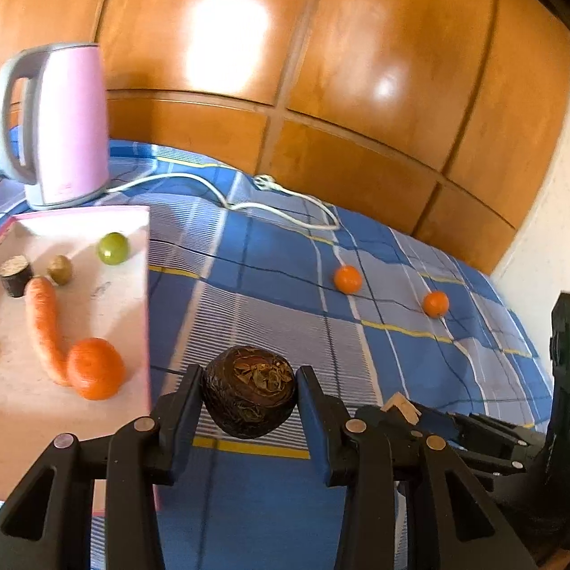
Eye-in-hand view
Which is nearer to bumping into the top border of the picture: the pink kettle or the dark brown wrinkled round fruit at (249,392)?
The pink kettle
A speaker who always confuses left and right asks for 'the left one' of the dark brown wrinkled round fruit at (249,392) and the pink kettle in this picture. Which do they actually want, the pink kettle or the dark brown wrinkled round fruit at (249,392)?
The dark brown wrinkled round fruit
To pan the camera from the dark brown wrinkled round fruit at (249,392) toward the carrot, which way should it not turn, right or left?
Right
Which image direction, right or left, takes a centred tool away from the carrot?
Right
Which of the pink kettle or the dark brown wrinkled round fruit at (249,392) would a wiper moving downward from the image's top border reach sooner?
The pink kettle
